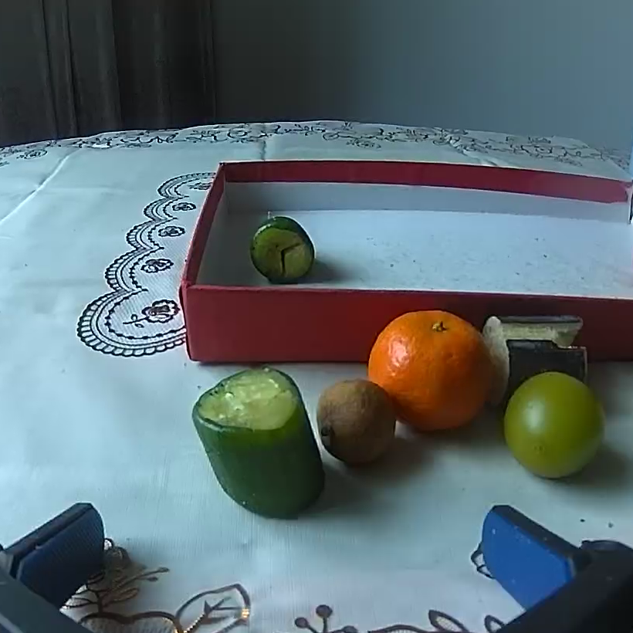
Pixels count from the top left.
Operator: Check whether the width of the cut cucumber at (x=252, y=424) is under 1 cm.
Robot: no
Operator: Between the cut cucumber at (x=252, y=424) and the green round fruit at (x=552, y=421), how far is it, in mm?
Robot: 90 mm
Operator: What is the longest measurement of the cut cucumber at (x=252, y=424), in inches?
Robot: 1.7 in
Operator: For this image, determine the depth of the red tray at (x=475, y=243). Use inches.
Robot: 13.0 in
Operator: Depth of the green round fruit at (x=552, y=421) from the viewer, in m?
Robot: 0.162 m
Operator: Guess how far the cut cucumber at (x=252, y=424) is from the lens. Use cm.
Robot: 15.1 cm
